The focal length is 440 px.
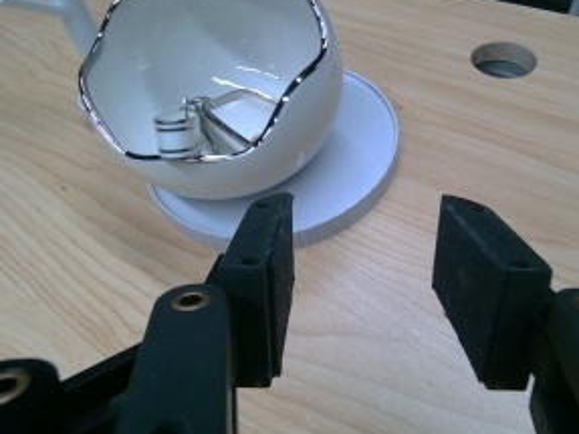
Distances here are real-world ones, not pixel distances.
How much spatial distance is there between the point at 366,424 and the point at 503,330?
0.448ft

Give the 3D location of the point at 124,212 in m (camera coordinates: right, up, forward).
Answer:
(-0.106, 0.003, 0.294)

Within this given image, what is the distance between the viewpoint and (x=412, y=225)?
0.249 meters

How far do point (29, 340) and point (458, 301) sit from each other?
9.47 inches

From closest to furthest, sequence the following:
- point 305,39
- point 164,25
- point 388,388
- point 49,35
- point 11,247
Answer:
point 388,388, point 305,39, point 164,25, point 11,247, point 49,35

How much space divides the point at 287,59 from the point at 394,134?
0.081 metres

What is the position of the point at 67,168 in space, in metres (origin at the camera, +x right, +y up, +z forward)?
(-0.158, 0.035, 0.330)

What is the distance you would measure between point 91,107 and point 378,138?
0.163 meters

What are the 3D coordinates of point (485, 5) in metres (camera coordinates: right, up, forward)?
(0.177, 0.192, 0.379)

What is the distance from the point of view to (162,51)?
0.281 m

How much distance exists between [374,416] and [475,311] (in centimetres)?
13.0

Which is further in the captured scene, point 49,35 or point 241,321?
point 49,35

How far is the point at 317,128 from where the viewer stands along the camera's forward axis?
0.223 m

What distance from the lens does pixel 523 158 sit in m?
0.266

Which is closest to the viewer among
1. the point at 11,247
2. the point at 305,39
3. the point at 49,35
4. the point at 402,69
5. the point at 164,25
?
the point at 305,39

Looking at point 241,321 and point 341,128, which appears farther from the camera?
point 341,128

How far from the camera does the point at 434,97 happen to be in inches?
12.35

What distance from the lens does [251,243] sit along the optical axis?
84 millimetres

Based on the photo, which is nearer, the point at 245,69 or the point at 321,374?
the point at 321,374

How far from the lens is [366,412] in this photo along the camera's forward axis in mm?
194

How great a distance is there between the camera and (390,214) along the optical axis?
25.7cm

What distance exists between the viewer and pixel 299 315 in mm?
228
